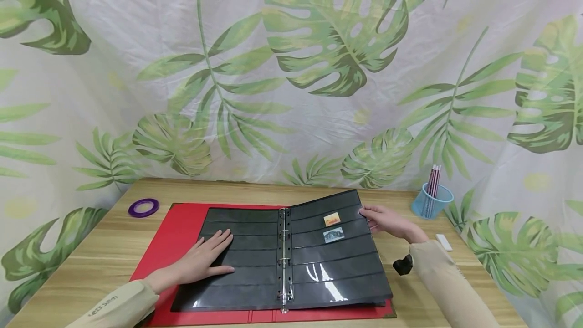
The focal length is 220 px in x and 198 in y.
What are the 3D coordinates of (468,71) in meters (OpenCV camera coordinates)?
(0.413, -0.256, 0.549)

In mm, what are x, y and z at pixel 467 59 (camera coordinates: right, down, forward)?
(402, -283, 536)

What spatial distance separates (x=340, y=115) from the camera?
591mm

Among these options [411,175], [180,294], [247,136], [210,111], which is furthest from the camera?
[411,175]

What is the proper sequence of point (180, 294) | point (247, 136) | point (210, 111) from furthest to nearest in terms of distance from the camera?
point (247, 136) → point (210, 111) → point (180, 294)

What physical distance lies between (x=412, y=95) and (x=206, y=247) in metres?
0.66

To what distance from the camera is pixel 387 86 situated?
0.54 m

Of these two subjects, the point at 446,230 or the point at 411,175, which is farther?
the point at 411,175

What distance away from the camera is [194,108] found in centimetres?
53.0

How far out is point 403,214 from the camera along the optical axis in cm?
71.4

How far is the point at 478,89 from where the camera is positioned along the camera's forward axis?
1.879 ft

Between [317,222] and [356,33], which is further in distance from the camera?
[317,222]

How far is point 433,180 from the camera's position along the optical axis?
2.305 ft

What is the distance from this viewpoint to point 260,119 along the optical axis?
0.60 m

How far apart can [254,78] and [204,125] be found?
0.18m

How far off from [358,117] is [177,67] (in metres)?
0.45

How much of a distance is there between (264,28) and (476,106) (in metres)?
0.59

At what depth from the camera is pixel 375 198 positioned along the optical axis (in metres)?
0.77

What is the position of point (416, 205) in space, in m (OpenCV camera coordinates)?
(0.377, 0.151, 0.726)

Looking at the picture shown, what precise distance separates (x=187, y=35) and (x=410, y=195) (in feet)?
2.69

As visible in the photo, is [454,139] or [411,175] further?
[411,175]

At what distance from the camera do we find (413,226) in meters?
0.46

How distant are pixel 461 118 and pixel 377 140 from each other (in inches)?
9.30
